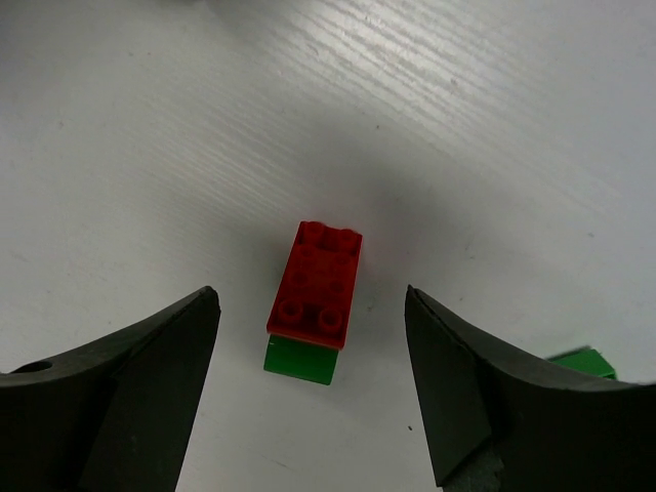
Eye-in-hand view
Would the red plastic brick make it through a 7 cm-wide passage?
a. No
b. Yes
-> b
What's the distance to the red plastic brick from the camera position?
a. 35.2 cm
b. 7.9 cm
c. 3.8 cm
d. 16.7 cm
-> d
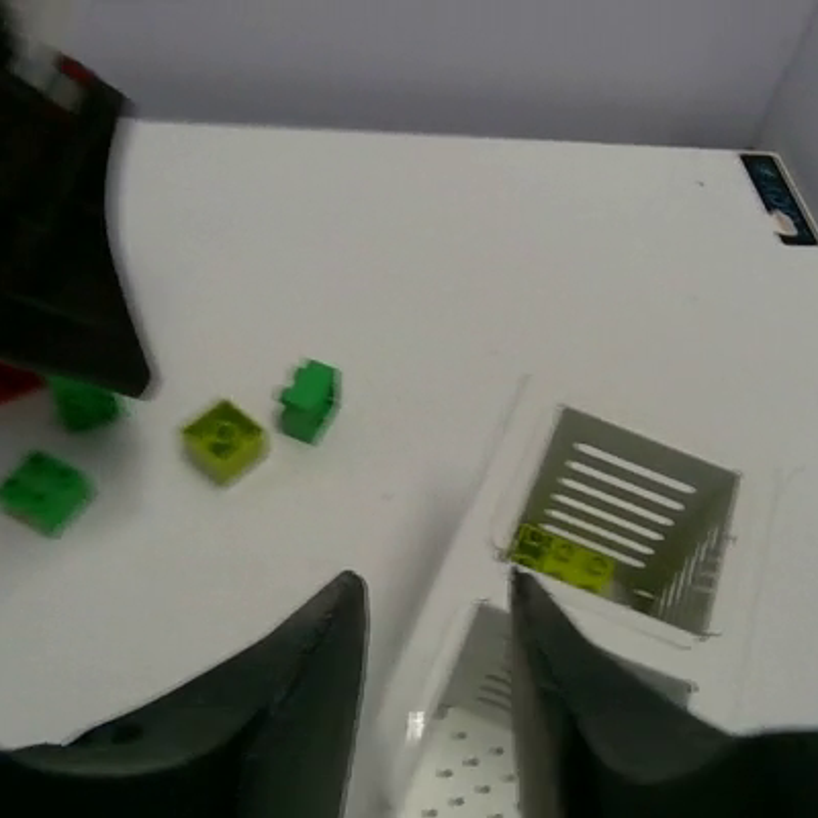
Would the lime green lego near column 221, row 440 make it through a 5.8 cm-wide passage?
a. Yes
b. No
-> a
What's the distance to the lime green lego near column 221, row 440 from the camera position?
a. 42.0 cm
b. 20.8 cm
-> a
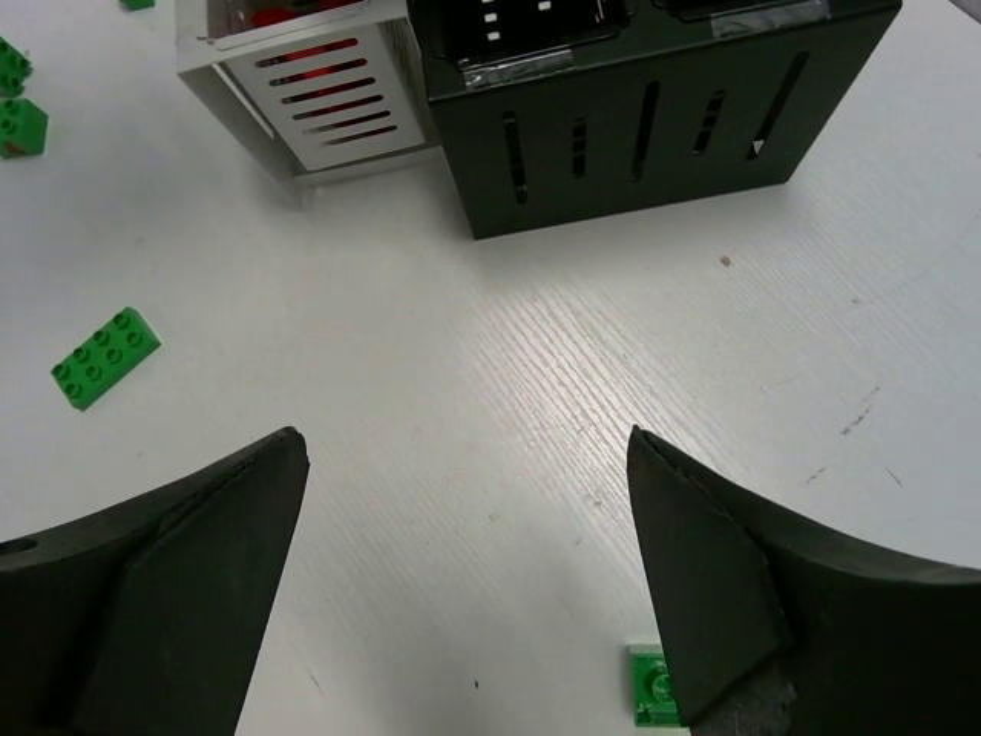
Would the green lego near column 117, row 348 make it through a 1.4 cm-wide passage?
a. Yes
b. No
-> b
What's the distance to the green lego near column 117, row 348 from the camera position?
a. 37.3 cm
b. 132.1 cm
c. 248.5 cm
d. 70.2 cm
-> a
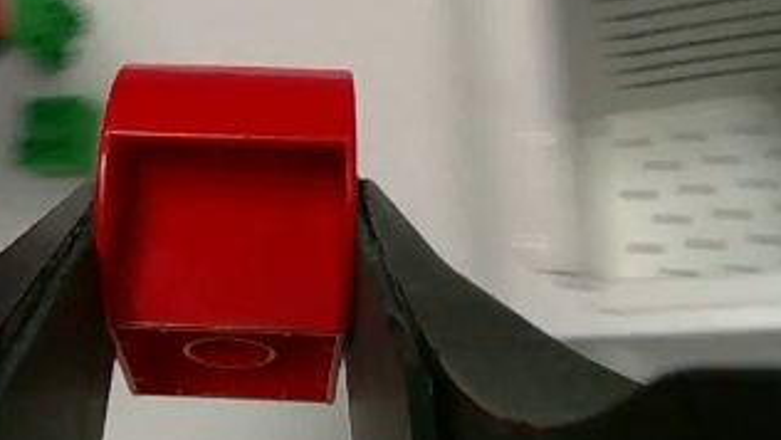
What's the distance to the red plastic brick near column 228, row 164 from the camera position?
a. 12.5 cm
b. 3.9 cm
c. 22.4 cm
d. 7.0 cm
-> a
